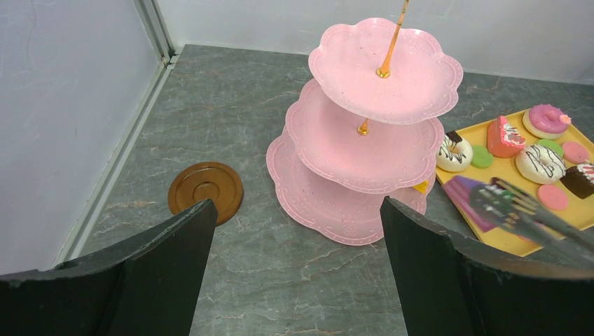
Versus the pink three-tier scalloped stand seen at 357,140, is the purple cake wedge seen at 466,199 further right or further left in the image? right
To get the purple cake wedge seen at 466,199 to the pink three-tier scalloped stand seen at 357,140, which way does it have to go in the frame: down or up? up
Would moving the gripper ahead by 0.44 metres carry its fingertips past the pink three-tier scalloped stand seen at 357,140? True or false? true
